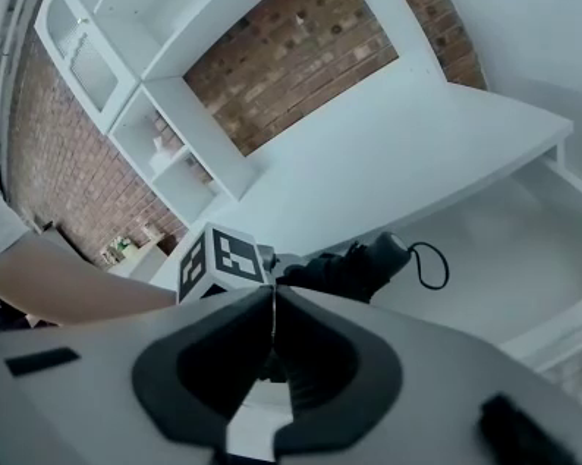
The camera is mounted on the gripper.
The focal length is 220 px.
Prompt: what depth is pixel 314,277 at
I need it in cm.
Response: 26.2

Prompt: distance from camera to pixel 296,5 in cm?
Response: 52.6

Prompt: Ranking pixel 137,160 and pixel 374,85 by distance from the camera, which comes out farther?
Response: pixel 137,160

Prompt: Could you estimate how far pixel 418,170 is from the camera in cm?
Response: 30.3

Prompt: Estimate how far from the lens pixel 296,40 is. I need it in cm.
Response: 61.7

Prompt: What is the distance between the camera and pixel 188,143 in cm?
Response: 62.3

